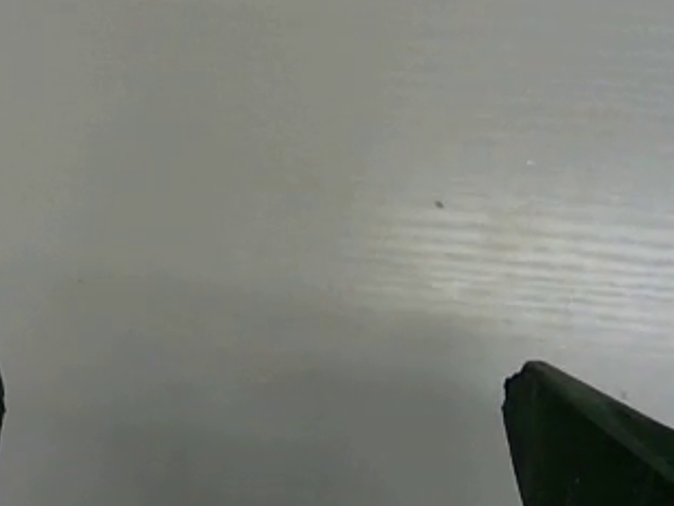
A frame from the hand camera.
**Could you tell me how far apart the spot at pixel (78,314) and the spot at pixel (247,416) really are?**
2.5 in

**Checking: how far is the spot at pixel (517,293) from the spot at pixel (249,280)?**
About 3.2 in apart.

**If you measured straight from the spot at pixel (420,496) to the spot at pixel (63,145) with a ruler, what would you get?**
It comes to 6.2 in.

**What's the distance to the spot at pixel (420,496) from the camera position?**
Maybe 9.9 in.

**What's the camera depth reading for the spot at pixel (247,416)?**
Roughly 10.2 in from the viewpoint.

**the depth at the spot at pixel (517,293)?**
It's about 10.0 in away.

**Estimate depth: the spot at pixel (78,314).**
10.6 in or so.

